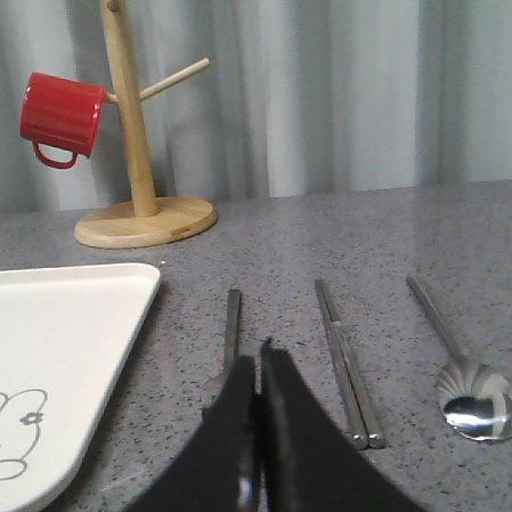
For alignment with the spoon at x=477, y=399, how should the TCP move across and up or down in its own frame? right by 4.2 inches, down by 3.9 inches
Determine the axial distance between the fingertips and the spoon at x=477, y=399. about 5.4 inches
